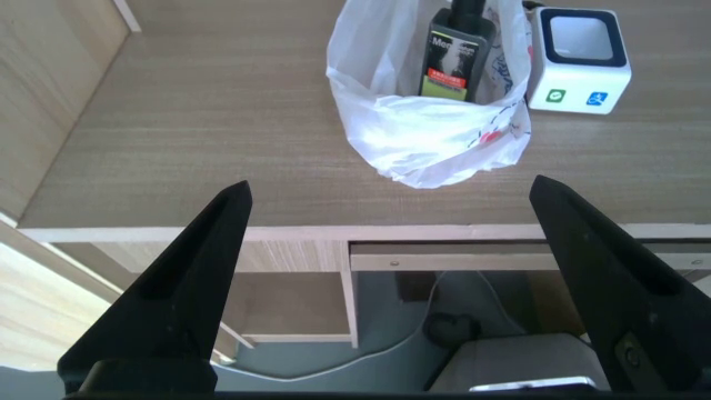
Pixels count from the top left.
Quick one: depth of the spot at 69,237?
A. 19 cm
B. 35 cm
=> B
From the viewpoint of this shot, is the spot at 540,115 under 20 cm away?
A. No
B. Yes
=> A
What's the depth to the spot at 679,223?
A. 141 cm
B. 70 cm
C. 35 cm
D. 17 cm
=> C
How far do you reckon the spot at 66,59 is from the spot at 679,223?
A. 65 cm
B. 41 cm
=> A
